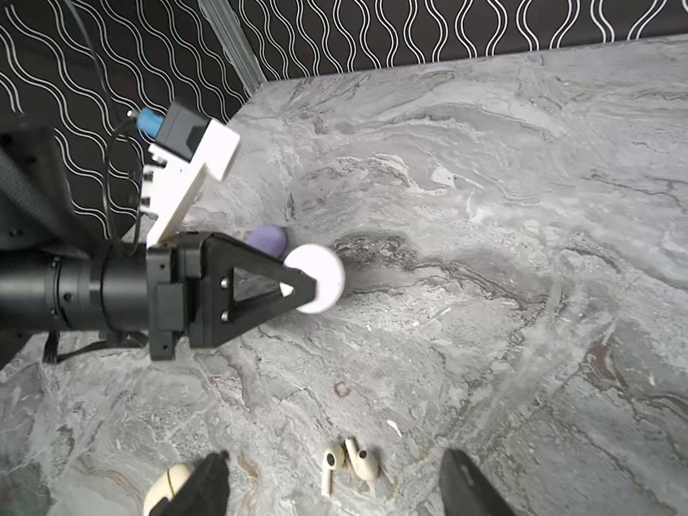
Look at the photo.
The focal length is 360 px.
Input: Tool tip moves 7 cm along its heading. Still short of the white earbud at column 333, row 459 afterwards? Return a boolean.
Output: true
